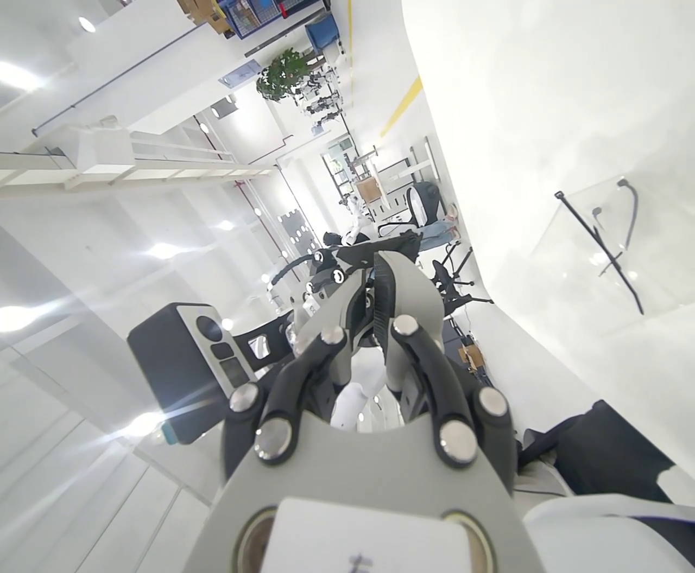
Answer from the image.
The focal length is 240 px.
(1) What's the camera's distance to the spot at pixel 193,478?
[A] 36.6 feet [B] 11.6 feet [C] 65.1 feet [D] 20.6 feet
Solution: [B] 11.6 feet
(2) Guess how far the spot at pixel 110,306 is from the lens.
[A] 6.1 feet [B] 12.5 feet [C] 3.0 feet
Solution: [B] 12.5 feet
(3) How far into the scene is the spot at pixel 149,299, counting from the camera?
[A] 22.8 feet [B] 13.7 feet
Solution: [B] 13.7 feet
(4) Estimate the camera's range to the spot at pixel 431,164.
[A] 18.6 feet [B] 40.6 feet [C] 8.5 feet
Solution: [C] 8.5 feet
